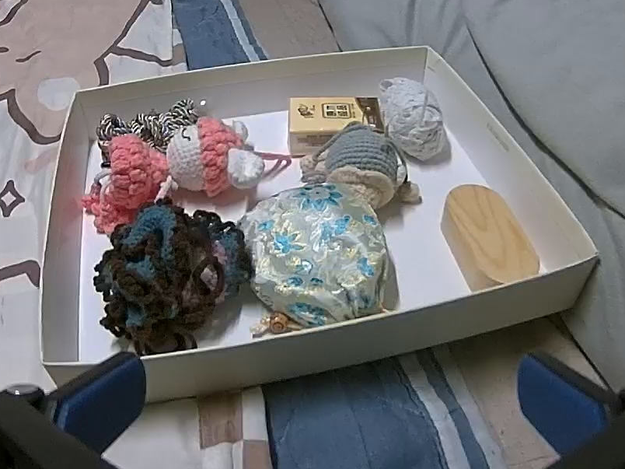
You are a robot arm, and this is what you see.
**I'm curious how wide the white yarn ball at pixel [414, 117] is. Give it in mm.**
46

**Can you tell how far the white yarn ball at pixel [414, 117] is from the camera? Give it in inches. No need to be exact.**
17

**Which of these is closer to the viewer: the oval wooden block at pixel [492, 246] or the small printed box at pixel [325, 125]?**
oval wooden block

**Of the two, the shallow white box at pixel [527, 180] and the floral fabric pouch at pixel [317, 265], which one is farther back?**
shallow white box

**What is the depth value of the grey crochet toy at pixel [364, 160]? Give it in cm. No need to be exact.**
38

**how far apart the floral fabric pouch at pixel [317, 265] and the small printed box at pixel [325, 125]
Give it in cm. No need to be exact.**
15

